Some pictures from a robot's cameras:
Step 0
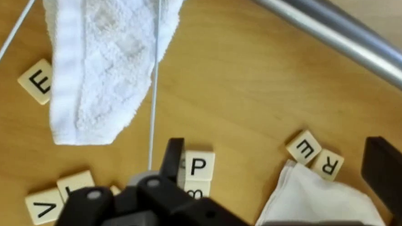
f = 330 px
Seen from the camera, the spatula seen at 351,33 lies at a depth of 18.4 centimeters.
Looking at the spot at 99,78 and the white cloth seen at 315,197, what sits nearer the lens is the spot at 99,78.
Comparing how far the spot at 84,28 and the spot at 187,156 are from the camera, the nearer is the spot at 84,28.
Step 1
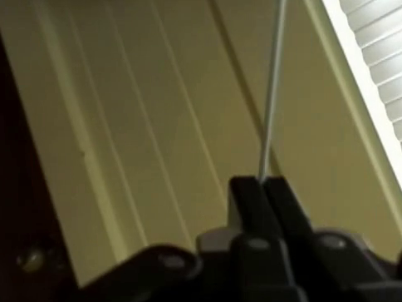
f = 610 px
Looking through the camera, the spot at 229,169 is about 83.6 centimeters away.
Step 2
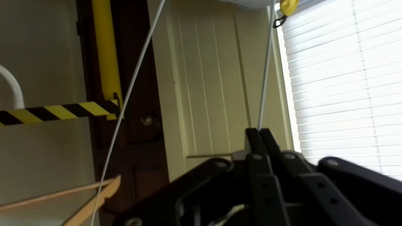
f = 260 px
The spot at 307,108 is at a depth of 68.4 centimeters.
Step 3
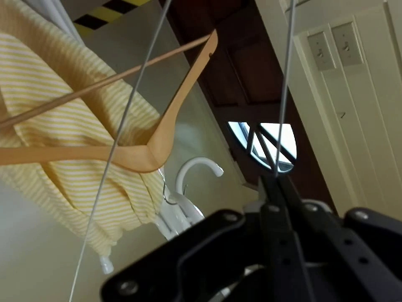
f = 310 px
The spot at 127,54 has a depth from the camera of 195.3 centimeters.
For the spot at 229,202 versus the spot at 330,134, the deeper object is the spot at 229,202.
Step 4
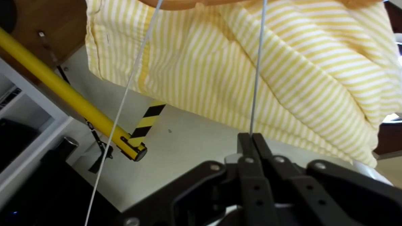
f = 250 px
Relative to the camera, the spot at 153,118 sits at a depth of 95.7 centimeters.
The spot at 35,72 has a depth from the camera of 108.8 centimeters.
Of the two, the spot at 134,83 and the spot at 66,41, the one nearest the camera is the spot at 134,83.
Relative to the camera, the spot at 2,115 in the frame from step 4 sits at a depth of 126.9 centimeters.
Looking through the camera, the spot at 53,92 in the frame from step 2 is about 184.7 centimeters away.
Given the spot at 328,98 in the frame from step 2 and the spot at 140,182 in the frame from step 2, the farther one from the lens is the spot at 140,182 in the frame from step 2.
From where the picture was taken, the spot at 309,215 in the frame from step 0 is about 22.4 centimeters away.
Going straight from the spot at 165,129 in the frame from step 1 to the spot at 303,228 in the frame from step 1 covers 77.2 centimeters.
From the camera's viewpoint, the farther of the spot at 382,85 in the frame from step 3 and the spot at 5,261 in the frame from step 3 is the spot at 5,261 in the frame from step 3.
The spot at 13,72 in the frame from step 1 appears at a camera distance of 112.5 centimeters.
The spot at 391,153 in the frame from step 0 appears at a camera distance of 13.6 centimeters.
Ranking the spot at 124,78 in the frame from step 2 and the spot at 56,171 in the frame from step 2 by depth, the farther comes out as the spot at 56,171 in the frame from step 2.
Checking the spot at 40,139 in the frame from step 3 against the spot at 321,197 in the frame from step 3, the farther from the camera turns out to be the spot at 321,197 in the frame from step 3.
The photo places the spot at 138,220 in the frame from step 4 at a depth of 8.6 centimeters.
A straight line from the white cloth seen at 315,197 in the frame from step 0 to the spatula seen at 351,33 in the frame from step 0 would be 10.8 centimeters long.
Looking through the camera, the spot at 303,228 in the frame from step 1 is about 13.7 centimeters away.
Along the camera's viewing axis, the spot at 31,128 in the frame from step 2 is 173.9 centimeters out.
